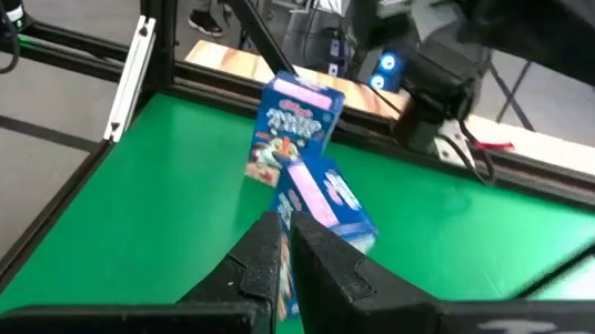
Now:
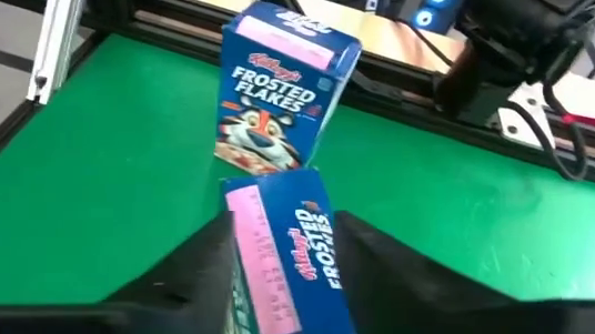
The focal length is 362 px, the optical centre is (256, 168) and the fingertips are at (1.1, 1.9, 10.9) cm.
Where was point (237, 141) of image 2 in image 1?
[264, 161]
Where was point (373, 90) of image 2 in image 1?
[349, 130]
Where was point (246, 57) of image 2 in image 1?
[278, 102]
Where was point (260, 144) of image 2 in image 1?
[281, 162]
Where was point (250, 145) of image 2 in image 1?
[273, 163]
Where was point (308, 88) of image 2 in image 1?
[316, 120]
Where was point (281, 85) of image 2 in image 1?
[299, 120]
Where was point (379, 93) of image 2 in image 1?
[353, 132]
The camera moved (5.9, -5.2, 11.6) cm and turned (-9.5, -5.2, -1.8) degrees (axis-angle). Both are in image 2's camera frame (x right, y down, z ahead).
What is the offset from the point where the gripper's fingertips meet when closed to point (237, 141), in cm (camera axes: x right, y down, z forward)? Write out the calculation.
Match in image 1: (264, 161)
Lens distortion: small
Without the rotation = (264, 161) rotated by (9.5, 5.2, 1.8) degrees = (299, 101)
Disparity in x = 299 − 237 = 62 px
Pixels from centre = 299 − 256 = 43 px
Depth = (focal length × move right − pixels from centre × move ahead) ÷ disparity = (362 × 5.9 − 43 × 11.6) ÷ 62 = (2135.8 − 498.8) ÷ 62 = 1637 ÷ 62 = 26.4 cm
Right of the camera = (x − centre x) × depth ÷ focal length = (237 − 256) × 26.4 ÷ 362 = -1.4 cm
Down from the camera = (y − centre y) × depth ÷ focal length = (141 − 168) × 26.4 ÷ 362 = -2.0 cm
Offset = (right, down, depth) − fingertips = (-1.4, -2.0, 26.4) − (1.1, 1.9, 10.9) = (-2.5, -3.9, 15.5) cm
If I closed now, would that point be between the fingertips? no
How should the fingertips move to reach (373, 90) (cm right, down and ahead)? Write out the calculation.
Match in image 1: (349, 130)
Lens distortion: small
Without the rotation = (349, 130) rotated by (9.5, 5.2, 1.8) degrees = (391, 69)
Disparity in y = 69 − 90 = -21 px
Pixels from centre = 69 − 168 = -99 px
Depth = (focal length × move down − pixels from centre × move ahead) ÷ disparity = (362 × (-5.2) − (-99) × 11.6) ÷ (-21) = (-1882.4 − (-1148.4)) ÷ (-21) = -734 ÷ (-21) = 35.0 cm
Right of the camera = (x − centre x) × depth ÷ focal length = (373 − 256) × 35.0 ÷ 362 = 11.3 cm
Down from the camera = (y − centre y) × depth ÷ focal length = (90 − 168) × 35.0 ÷ 362 = -7.5 cm
Offset = (right, down, depth) − fingertips = (11.3, -7.5, 35.0) − (1.1, 1.9, 10.9) = (10.2, -9.4, 24.1) cm
If I closed now, would that point be between the fingertips? no
